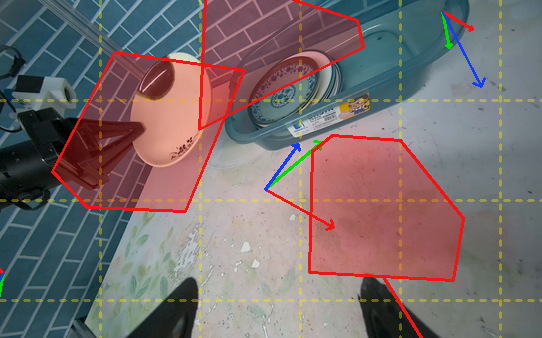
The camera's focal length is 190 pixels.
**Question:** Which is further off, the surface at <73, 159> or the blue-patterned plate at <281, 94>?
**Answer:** blue-patterned plate at <281, 94>

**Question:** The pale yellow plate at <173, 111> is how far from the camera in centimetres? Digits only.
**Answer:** 29.7

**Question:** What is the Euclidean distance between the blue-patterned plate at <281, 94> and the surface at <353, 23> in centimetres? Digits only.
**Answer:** 23.6

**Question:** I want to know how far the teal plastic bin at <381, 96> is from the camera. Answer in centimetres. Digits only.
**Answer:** 27.3

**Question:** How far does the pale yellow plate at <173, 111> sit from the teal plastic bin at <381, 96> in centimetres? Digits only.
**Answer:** 31.3

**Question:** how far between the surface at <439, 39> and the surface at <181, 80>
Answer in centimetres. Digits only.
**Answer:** 33.8

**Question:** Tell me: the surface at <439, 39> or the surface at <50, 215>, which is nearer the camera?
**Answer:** surface at <439, 39>

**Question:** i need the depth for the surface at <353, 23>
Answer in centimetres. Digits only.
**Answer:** 42.5

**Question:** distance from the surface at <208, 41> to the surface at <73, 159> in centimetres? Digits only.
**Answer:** 46.4

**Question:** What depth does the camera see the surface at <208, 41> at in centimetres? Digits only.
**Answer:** 54.7

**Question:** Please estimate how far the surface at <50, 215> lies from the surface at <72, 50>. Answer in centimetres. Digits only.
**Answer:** 43.8

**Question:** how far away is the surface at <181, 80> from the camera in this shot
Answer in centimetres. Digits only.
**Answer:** 29.0

